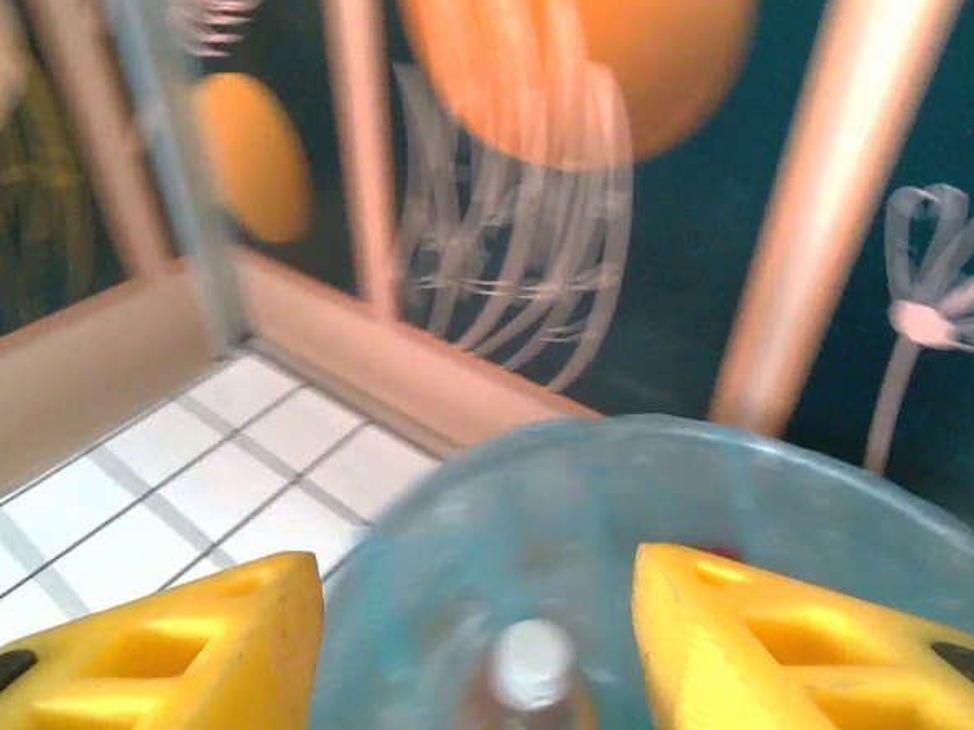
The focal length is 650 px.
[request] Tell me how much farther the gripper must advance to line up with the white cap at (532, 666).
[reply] Still 11.3 cm.
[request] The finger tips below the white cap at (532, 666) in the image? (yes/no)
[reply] No.
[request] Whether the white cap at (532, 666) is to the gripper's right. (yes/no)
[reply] Yes
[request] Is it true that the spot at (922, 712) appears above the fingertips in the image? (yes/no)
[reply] No.
